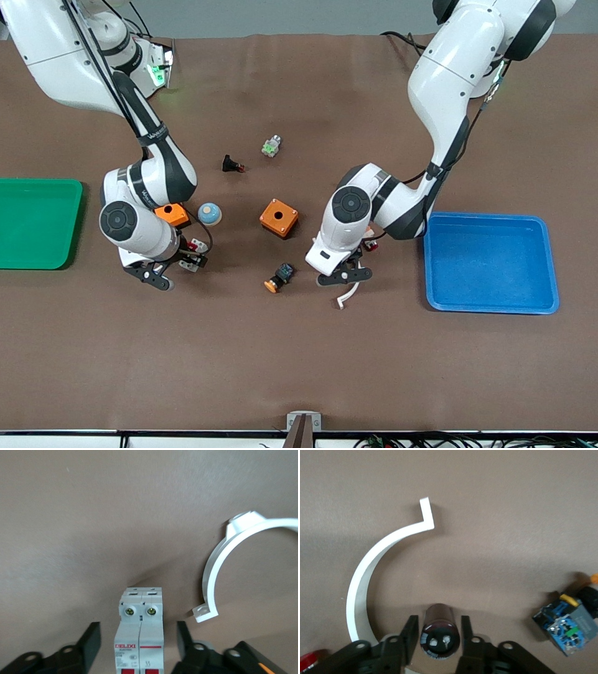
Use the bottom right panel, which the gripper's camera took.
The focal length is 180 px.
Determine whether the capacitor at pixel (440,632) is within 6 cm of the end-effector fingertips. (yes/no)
Yes
